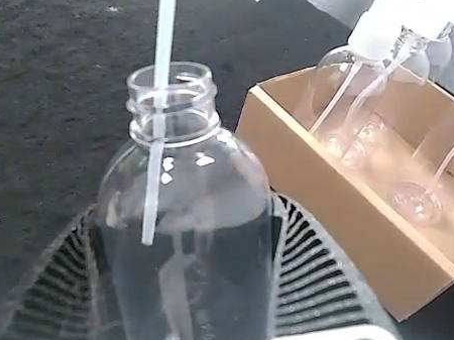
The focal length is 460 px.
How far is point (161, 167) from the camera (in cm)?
11.1
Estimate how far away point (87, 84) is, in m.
0.328
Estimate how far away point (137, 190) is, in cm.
11.2
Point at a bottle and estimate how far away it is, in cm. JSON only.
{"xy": [192, 290], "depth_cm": 11.8}
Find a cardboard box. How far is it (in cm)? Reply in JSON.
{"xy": [408, 261], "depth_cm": 22.9}
